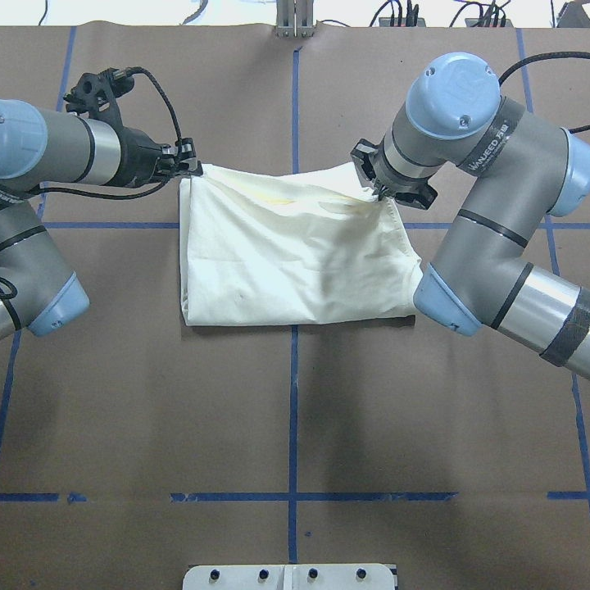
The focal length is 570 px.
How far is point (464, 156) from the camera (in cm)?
55.3
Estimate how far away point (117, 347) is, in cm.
82.6
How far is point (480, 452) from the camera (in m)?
0.784
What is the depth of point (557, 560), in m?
0.731
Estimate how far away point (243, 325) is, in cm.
83.1
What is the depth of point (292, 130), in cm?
96.4
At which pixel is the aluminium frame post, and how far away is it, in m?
(294, 18), 0.992 m
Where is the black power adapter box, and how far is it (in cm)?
(574, 14), 112.0 cm
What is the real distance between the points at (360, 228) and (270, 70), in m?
0.356
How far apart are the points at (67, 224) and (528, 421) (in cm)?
74.4
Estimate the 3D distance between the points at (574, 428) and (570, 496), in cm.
9.0
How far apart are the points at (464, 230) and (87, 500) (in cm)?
58.5
